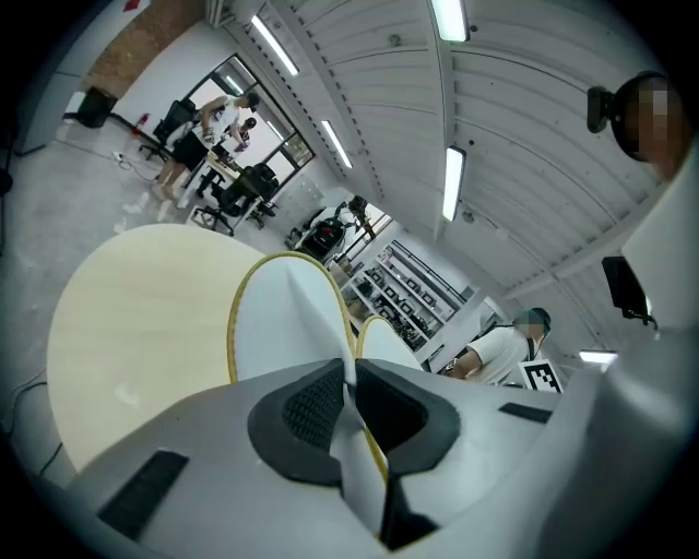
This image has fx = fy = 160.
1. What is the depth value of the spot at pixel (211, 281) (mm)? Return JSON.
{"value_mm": 377}
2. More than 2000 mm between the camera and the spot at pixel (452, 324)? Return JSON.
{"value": true}
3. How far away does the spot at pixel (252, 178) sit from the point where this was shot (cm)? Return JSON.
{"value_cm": 179.0}
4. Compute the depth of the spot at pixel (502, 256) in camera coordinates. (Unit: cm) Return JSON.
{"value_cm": 223.6}
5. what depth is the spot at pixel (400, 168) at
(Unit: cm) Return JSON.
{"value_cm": 277.2}
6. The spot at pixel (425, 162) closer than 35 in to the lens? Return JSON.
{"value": false}
